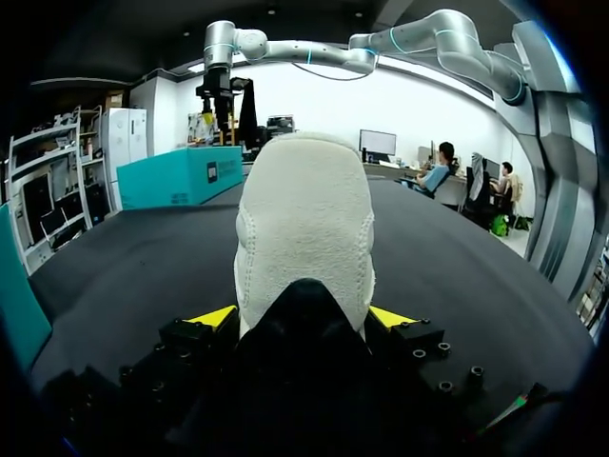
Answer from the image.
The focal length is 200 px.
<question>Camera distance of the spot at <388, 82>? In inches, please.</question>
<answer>96.4 in.</answer>
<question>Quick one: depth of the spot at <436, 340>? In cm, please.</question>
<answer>5.6 cm.</answer>
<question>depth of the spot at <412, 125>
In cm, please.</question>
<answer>269.5 cm.</answer>
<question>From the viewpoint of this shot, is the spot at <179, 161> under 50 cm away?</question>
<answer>Yes.</answer>
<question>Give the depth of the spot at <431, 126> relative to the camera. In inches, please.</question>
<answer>104.3 in.</answer>
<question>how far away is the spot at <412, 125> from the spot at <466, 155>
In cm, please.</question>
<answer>138.0 cm.</answer>
